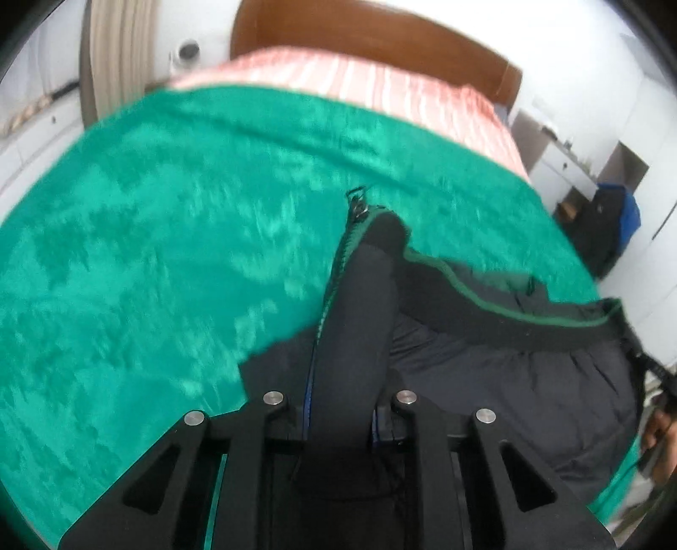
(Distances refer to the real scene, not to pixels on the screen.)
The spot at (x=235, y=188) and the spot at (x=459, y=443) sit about 37.4 centimeters from each other.
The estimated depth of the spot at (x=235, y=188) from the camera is 33.5 centimeters.
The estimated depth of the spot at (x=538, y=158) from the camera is 111.0 centimeters.
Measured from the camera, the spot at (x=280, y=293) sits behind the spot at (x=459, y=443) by 18.9 centimeters.
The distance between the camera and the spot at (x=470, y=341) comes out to 22.9 centimeters.
